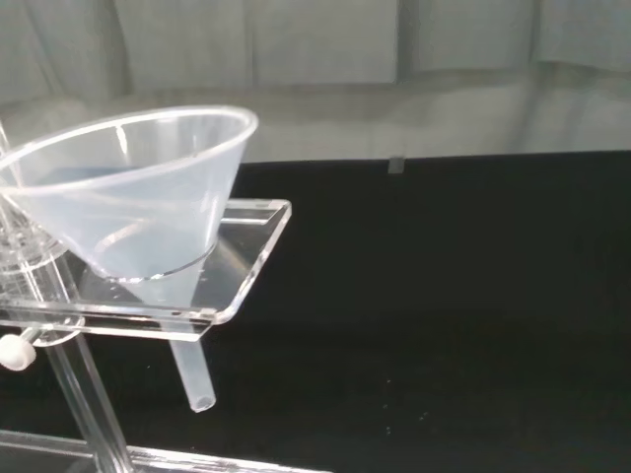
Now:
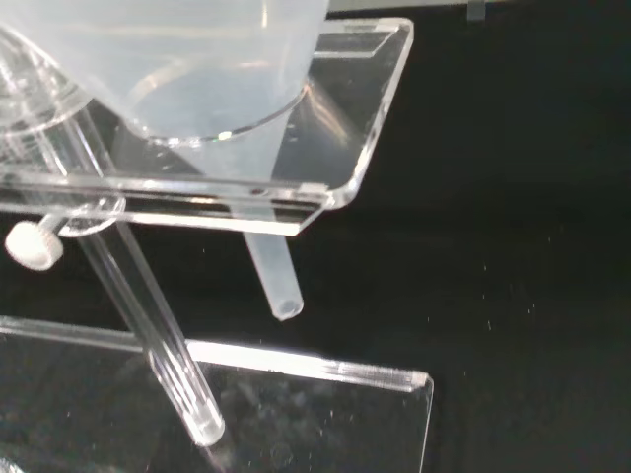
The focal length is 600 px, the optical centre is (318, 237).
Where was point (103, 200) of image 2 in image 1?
[68, 319]
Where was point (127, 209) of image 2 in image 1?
[86, 325]
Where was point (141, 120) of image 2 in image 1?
[100, 265]
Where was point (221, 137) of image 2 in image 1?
[155, 277]
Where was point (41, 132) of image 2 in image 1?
[30, 272]
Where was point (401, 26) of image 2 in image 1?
[283, 206]
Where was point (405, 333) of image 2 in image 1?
[316, 437]
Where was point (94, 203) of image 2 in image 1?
[61, 321]
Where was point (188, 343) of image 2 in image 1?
[132, 447]
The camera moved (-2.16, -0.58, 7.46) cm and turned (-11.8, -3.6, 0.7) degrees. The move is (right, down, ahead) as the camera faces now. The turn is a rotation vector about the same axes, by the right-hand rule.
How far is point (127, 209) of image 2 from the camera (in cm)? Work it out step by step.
In image 1: (86, 325)
Lens distortion: small
With the camera's turn undone = (86, 325) rotated by (11.8, 3.6, -0.7) degrees = (131, 203)
Parallax in y = 203 - 209 = -6 px, too small to triangulate
Depth ≈ 13.4 cm
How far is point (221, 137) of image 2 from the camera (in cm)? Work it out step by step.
In image 1: (155, 277)
Lens distortion: small
With the camera's turn undone = (155, 277) rotated by (11.8, 3.6, -0.7) degrees = (194, 155)
Parallax in x = 194 - 221 = -27 px
Pixels from centre = 194 - 318 = -124 px
Depth = (focal length · move right - pixels from centre · move ahead) / parallax = (600 · (-2.16) - (-124) · 7.46) / (-27) = (-1296 - (-925.04)) / (-27) = -370.96 / (-27) = 13.7 cm
